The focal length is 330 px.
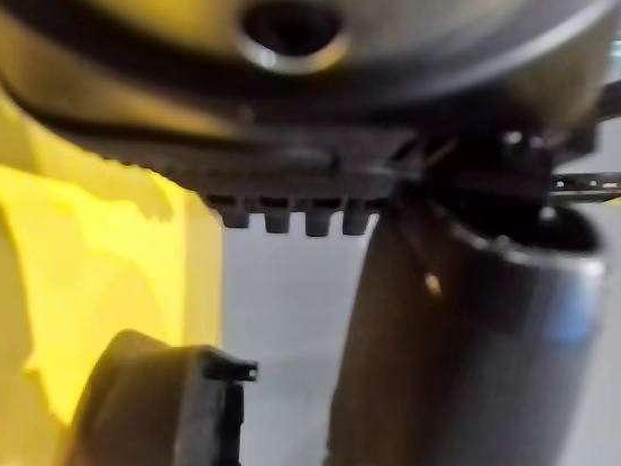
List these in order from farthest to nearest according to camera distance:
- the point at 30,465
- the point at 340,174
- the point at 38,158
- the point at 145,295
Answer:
1. the point at 145,295
2. the point at 38,158
3. the point at 30,465
4. the point at 340,174

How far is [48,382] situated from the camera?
0.386 feet

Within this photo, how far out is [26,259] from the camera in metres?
0.114

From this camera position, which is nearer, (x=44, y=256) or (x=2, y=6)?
(x=2, y=6)

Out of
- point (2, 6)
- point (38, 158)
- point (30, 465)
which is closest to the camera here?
point (2, 6)

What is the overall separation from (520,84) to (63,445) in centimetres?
17.1

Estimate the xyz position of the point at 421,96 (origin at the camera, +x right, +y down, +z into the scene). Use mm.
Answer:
(15, -18, 46)

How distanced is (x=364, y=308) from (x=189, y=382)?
95 mm

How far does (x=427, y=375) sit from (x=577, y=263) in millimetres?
29

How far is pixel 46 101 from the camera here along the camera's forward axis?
1.97 inches

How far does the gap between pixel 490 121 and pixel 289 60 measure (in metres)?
0.029

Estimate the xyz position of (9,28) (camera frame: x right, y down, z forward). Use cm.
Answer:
(-3.7, -2.5, 4.3)

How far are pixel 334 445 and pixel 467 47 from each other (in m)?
0.096

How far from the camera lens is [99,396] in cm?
13.4

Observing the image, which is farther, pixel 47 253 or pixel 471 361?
pixel 47 253

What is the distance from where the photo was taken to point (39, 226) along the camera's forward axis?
122 mm

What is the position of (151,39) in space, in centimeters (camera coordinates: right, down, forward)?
(-2.0, -2.4, 4.4)

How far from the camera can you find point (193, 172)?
6.6cm

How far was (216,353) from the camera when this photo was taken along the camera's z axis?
0.165 meters

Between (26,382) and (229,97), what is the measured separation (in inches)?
4.85

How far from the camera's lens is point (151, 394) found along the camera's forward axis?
13.3cm

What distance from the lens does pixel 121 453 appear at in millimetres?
119

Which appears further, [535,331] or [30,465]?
[30,465]
